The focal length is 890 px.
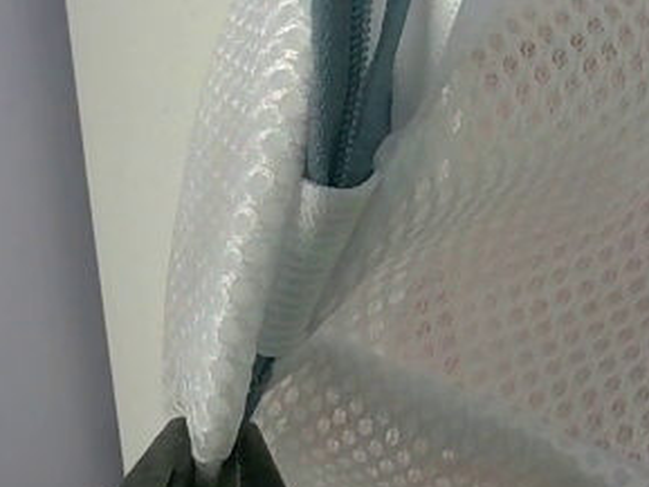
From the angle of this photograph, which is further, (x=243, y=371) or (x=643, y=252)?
(x=643, y=252)

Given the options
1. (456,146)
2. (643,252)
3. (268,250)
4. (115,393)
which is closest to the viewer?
(268,250)

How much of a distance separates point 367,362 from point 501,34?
0.057 m

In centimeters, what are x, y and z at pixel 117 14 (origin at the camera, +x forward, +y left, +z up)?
(60.5, 14.1, 15.4)

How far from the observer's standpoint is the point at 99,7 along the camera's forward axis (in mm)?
630

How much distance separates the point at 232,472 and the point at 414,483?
0.050 meters

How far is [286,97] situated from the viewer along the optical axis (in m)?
0.108

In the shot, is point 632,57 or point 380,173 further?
point 632,57

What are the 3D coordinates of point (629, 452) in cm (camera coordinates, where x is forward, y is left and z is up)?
(15.9, -5.4, -3.7)

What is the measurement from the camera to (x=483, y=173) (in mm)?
153

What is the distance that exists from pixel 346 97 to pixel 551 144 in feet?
0.200

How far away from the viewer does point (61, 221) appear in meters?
0.709

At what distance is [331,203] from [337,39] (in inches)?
0.76

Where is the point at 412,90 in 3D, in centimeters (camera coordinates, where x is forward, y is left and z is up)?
(11.6, -1.1, 1.9)

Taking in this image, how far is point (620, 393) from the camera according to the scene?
16.2cm

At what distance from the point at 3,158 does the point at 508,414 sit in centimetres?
60.9

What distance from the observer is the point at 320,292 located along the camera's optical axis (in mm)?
120

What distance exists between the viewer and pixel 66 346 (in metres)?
0.700

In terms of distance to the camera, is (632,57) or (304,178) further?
(632,57)

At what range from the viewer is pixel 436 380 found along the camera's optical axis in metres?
0.154

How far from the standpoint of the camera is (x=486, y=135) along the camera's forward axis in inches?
5.90

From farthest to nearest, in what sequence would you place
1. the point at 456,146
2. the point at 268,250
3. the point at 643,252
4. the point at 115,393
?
the point at 115,393 → the point at 643,252 → the point at 456,146 → the point at 268,250
